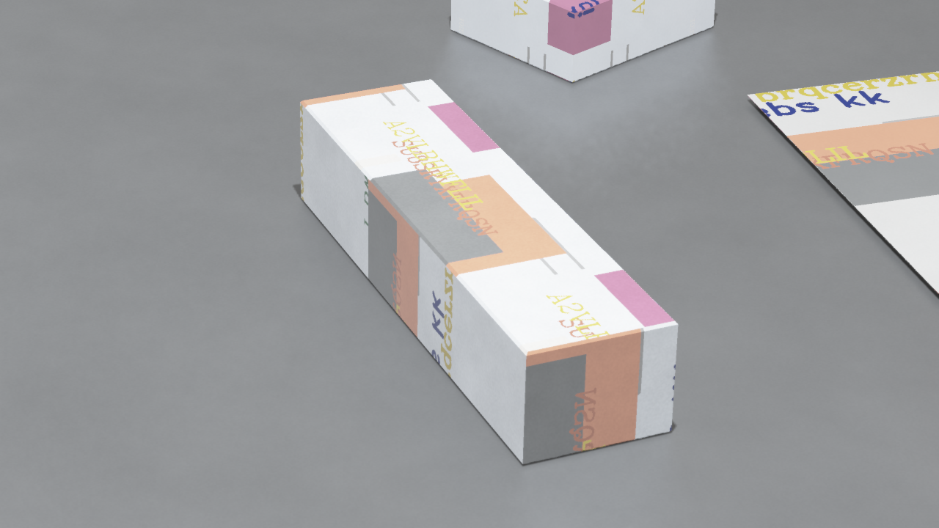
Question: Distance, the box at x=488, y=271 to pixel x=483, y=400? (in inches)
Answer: 1.5 inches

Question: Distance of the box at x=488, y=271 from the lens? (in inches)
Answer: 30.9 inches

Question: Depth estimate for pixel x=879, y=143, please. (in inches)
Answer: 37.2 inches

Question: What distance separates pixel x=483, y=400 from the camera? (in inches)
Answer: 30.7 inches

